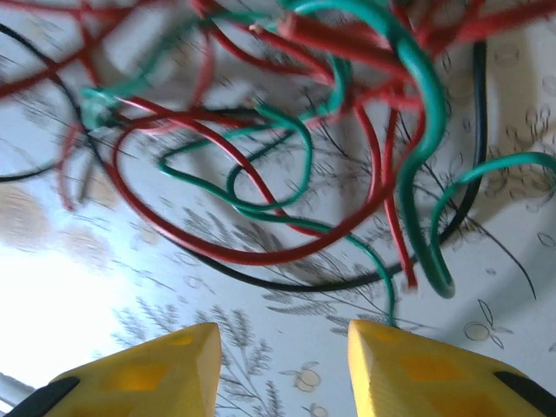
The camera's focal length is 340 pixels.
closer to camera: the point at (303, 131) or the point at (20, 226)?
the point at (303, 131)
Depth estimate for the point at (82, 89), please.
13.5 cm
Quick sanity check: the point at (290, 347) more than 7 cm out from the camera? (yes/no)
yes
